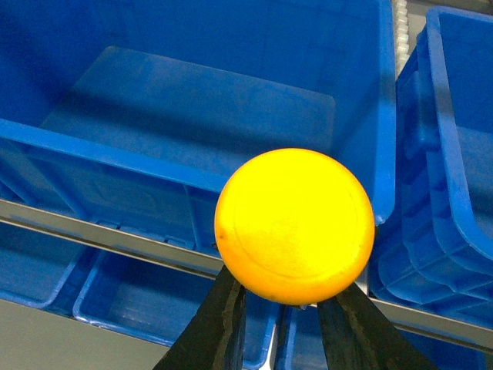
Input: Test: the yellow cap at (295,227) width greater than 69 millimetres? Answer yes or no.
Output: no
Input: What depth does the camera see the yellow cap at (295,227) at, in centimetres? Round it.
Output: 7 centimetres, roughly.
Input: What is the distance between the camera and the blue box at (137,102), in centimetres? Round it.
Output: 46 centimetres or so.
